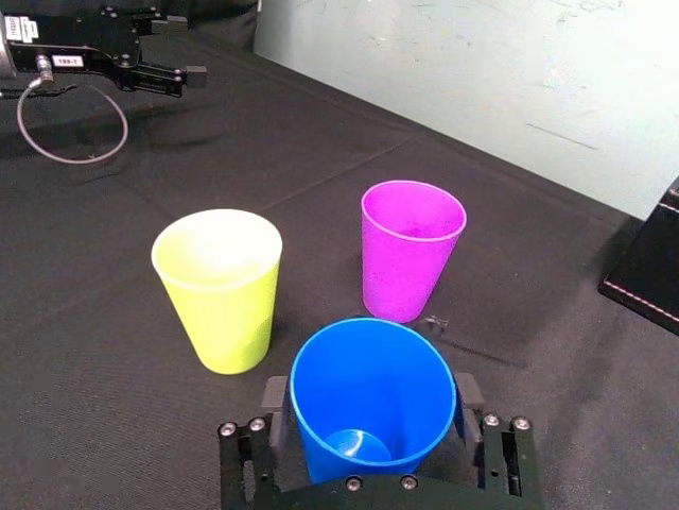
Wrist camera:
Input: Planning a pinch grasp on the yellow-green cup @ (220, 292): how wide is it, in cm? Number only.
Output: 5.9
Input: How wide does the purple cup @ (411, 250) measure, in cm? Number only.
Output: 5.5
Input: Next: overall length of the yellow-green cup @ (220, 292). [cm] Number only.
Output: 9.1
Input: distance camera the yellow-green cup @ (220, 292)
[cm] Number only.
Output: 18.9
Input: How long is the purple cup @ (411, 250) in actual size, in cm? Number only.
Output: 9.4
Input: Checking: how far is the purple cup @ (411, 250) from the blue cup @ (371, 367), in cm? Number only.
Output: 7.6
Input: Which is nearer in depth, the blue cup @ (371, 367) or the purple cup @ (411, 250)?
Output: blue cup
